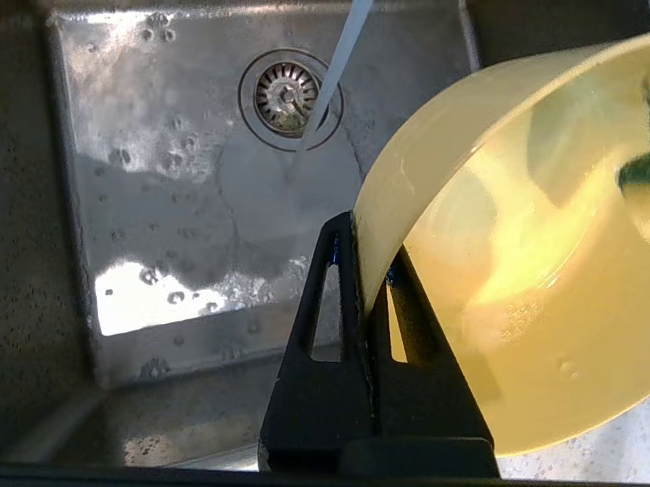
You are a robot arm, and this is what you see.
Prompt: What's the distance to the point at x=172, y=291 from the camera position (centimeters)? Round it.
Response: 42 cm

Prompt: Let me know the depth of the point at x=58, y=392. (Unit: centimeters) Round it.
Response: 32 cm

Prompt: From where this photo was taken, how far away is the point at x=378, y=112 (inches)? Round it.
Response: 19 in

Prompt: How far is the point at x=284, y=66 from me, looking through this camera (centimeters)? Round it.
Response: 46 cm

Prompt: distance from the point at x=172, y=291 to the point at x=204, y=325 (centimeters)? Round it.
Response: 4 cm

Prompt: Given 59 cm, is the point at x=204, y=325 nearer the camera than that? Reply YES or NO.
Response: YES

